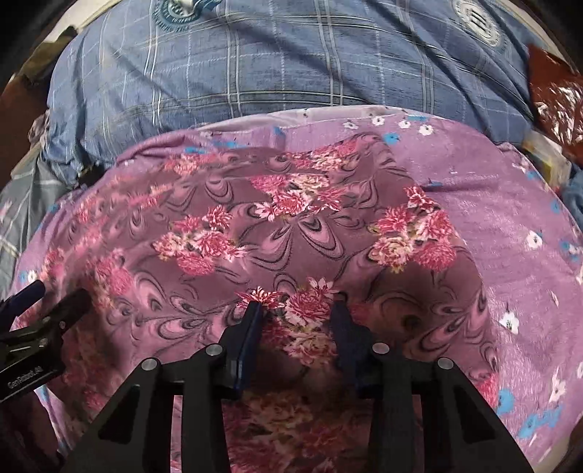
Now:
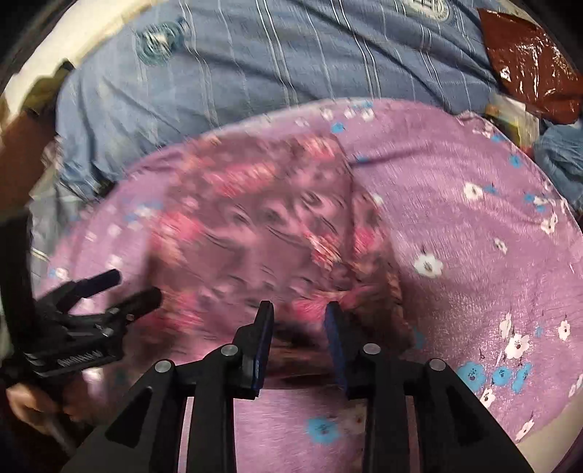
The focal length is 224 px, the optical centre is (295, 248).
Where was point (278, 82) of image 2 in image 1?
[324, 72]
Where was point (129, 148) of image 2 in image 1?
[124, 127]
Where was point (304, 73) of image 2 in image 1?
[356, 69]
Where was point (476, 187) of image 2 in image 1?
[536, 235]
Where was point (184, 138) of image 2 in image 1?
[194, 121]
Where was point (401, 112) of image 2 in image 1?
[457, 134]
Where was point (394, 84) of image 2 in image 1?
[447, 102]
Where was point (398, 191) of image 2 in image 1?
[475, 232]
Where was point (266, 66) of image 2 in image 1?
[313, 51]
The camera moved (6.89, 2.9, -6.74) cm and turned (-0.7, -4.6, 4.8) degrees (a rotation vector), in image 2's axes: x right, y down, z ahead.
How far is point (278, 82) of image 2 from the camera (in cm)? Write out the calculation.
Same point in image 1: (324, 72)
Lens distortion: too large to triangulate
Estimated depth ≈ 30.6 cm
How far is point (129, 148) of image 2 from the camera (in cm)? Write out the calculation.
Same point in image 1: (124, 127)
Lens distortion: too large to triangulate
Estimated depth ≈ 36.7 cm
